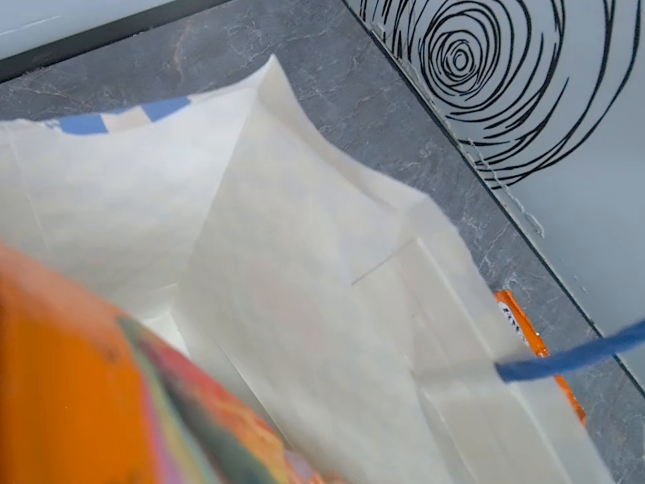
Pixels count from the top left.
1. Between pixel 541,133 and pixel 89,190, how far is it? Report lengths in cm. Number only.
53.5
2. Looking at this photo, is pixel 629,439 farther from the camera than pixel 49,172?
yes
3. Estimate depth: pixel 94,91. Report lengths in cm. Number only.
41.3
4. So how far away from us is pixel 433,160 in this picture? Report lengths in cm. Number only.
54.3
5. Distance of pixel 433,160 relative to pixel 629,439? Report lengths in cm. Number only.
31.3
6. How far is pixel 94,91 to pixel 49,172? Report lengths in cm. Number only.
36.1
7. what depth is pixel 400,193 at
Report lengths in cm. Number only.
13.4
